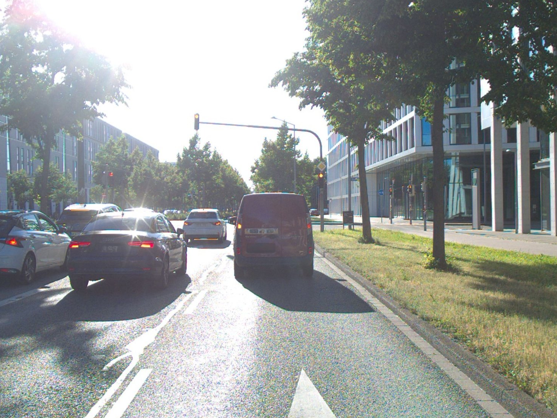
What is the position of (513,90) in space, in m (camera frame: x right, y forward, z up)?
(4.82, 12.51, 2.31)

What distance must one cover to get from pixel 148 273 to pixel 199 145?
69.9 m

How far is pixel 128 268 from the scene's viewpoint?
10.5m

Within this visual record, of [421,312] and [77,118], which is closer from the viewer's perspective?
[421,312]

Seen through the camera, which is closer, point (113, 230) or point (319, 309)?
point (319, 309)

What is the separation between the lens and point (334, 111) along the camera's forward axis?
2499 centimetres

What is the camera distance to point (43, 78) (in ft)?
72.4

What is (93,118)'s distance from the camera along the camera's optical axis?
22886 millimetres

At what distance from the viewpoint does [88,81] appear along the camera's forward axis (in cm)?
2343

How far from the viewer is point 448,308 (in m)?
8.21

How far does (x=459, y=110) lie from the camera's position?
58.8 m

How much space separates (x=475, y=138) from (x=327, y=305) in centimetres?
5295

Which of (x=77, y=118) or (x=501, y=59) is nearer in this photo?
(x=501, y=59)

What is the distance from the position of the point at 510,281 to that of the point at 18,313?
8.60 metres

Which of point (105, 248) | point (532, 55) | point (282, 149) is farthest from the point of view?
point (282, 149)

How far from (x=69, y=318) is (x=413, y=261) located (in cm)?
946

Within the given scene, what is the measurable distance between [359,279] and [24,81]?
54.3 feet

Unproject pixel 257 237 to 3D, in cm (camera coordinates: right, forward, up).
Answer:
(-43, 1287, -56)

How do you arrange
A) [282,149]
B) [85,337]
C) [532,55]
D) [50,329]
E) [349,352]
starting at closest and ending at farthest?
[349,352]
[85,337]
[50,329]
[532,55]
[282,149]

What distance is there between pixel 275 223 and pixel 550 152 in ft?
76.5

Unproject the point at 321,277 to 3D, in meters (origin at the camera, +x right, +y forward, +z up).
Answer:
(0.94, 13.58, -1.43)

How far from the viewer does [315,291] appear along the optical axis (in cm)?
1109

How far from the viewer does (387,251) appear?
19028 mm
